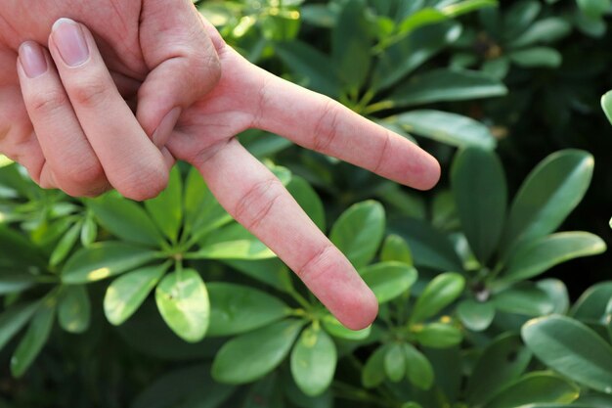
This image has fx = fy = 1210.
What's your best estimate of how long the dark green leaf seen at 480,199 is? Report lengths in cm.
About 6 cm.
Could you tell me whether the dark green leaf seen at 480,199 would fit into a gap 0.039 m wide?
Yes.
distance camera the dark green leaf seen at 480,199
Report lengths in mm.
About 656 mm.
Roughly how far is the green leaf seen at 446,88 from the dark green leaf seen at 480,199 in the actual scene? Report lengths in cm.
About 8 cm.
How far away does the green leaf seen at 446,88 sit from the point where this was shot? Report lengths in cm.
About 71 cm.
